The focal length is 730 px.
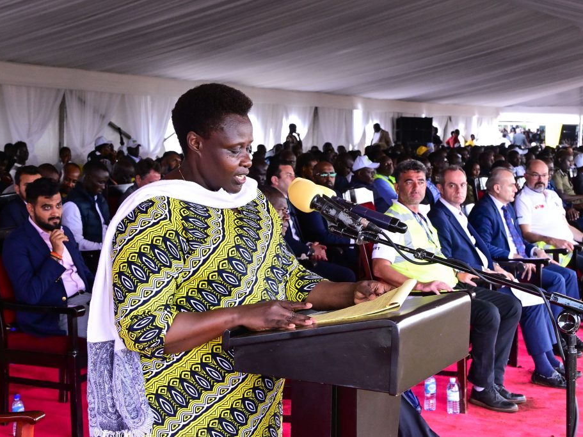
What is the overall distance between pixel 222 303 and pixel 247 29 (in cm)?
893

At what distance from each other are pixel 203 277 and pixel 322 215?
1.06ft

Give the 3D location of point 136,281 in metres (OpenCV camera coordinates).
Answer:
(-0.31, 0.13, 1.46)

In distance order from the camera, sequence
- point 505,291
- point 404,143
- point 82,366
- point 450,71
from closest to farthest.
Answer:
1. point 82,366
2. point 505,291
3. point 450,71
4. point 404,143

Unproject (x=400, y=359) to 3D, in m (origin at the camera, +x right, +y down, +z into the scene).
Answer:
(0.19, 0.24, 1.24)

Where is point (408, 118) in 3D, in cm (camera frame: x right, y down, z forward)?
(327, -280, 2031)

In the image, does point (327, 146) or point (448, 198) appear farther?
point (327, 146)

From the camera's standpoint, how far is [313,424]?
153 cm

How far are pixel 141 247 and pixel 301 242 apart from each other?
145 inches

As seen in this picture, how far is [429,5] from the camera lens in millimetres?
9989

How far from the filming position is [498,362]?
12.8ft

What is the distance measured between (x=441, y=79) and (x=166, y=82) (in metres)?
7.18

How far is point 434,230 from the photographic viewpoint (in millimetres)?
4051

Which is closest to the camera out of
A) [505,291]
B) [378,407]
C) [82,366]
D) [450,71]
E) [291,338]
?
[291,338]

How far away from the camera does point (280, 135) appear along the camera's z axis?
55.5 feet

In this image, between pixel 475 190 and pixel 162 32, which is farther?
pixel 162 32

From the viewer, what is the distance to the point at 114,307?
5.25ft

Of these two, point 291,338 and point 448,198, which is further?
point 448,198

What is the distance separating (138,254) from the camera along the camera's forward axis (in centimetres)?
148

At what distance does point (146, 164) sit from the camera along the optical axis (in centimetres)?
583

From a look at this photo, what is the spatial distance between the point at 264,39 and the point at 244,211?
31.3ft

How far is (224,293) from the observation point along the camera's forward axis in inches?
62.2

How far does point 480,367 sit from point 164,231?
268 cm
